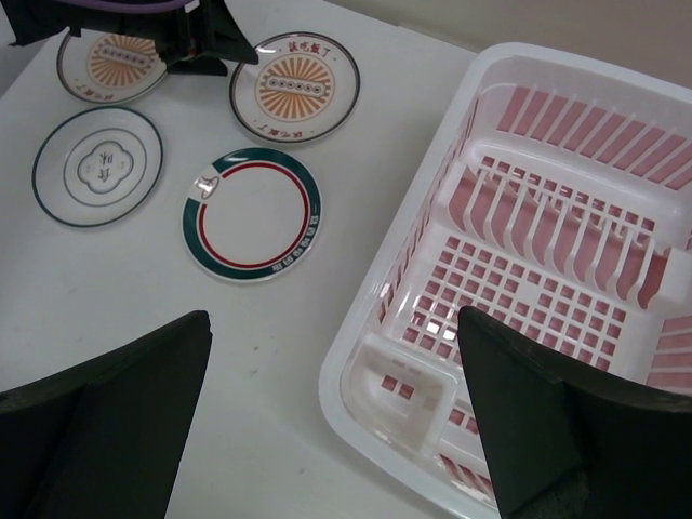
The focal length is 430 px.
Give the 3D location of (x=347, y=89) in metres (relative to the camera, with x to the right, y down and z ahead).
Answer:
(-0.001, -0.240, 0.589)

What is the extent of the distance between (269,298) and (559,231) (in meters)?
0.351

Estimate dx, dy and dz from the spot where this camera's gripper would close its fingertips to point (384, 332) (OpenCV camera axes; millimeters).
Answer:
(45, 57, 320)

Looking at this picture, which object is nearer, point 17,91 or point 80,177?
point 80,177

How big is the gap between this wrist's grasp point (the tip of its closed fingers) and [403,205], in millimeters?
245

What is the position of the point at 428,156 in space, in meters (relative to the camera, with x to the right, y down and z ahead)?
(0.074, -0.097, 0.390)

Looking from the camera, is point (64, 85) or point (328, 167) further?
point (64, 85)

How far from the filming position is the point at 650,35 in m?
0.470

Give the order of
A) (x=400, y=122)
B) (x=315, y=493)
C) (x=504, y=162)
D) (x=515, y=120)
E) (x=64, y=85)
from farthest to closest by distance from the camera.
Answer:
(x=64, y=85) > (x=400, y=122) > (x=504, y=162) > (x=515, y=120) > (x=315, y=493)

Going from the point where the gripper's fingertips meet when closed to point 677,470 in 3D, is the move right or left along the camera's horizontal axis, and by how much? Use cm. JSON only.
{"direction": "right", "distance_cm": 4.7}

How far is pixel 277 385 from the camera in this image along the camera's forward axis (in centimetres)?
48.8

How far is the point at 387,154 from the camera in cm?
55.9

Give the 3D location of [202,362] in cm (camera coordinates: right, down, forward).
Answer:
(-4.8, 3.3, 14.2)

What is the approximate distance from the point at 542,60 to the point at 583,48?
0.168 m

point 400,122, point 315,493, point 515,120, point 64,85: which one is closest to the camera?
point 315,493

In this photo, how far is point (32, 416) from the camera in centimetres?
6.6

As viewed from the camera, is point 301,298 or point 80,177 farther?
point 80,177

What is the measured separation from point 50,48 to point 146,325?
0.470 meters

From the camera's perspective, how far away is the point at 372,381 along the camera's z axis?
1.521ft

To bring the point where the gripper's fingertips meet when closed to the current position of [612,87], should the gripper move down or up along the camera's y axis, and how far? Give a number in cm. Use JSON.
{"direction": "up", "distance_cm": 18.8}

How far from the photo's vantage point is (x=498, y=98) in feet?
1.516

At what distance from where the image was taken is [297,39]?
0.613 meters

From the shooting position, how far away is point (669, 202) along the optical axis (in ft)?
1.616

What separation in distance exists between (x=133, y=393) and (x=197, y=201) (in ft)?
1.613

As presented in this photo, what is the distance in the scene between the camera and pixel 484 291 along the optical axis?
484 millimetres

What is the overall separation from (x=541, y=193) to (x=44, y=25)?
1.778 feet

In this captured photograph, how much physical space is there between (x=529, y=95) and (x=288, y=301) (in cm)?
35.3
